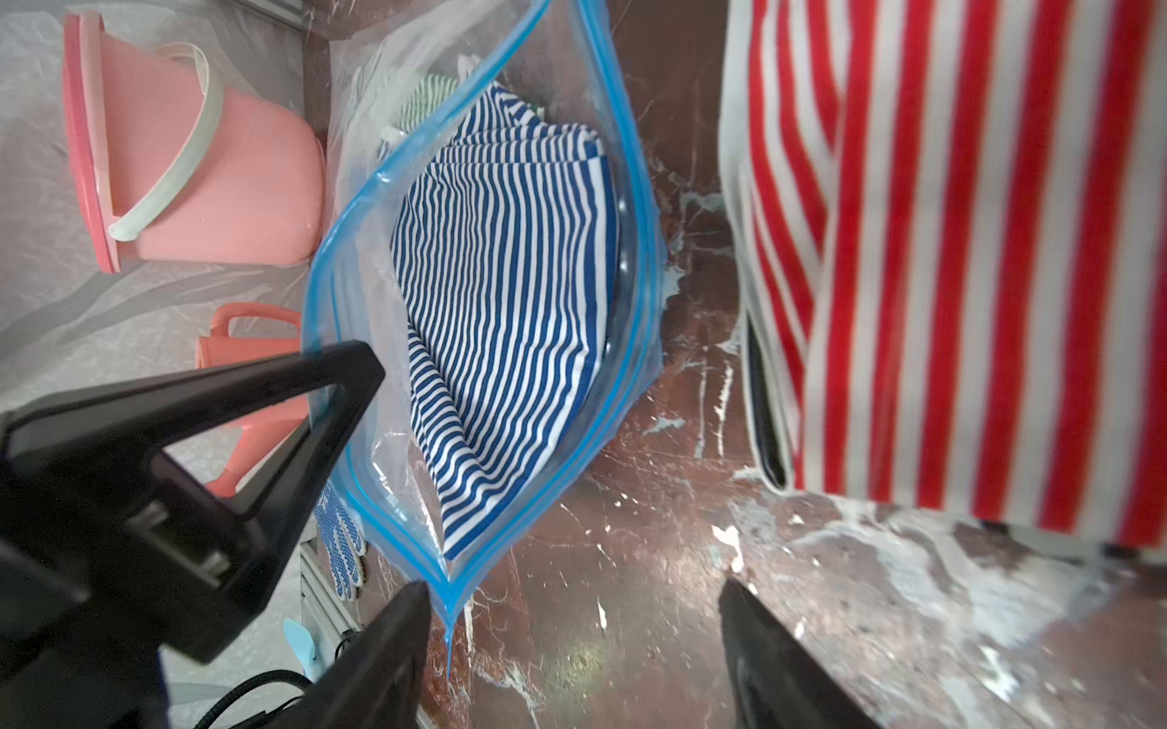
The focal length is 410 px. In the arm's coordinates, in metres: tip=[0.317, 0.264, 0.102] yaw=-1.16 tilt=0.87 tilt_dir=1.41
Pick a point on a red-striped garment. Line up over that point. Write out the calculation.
Red-striped garment: pixel (950, 168)
Spot straight below the gripper: (739, 501)
Offset right in the picture ≈ 0.060 m
Offset up in the picture ≈ 0.088 m
Picture right, in the arm's axes = (cos(yaw), sin(yaw)) = (cos(-1.16), sin(-1.16)) = (0.399, -0.917)
Picture up, in the arm's axes = (-sin(yaw), cos(yaw)) = (0.917, 0.399)
Move = offset right × picture right + offset up × picture up = 0.060 × (0.399, -0.917) + 0.088 × (0.917, 0.399) = (0.105, -0.020) m
New position = tip + move = (0.317, 0.264) + (0.105, -0.020) = (0.422, 0.244) m
Distance to move = √(0.105² + (-0.020)²) = 0.107 m
Lined up to begin with (within 0.02 m)? 0.107 ≥ 0.02, so no
